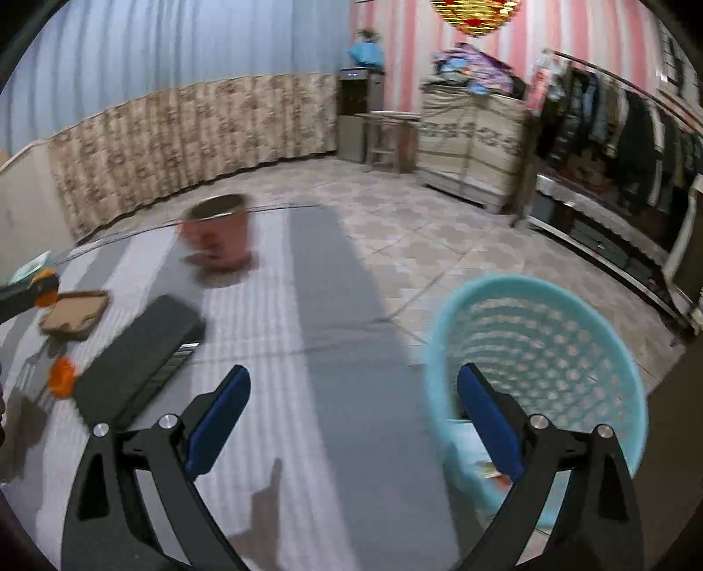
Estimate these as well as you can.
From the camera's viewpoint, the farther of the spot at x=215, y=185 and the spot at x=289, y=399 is the spot at x=215, y=185.
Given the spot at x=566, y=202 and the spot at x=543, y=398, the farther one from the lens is the spot at x=566, y=202.
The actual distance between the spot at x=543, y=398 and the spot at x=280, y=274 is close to 1.2ft.
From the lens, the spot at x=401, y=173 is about 7.5ft away.
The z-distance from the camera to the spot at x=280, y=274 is 0.9ft.
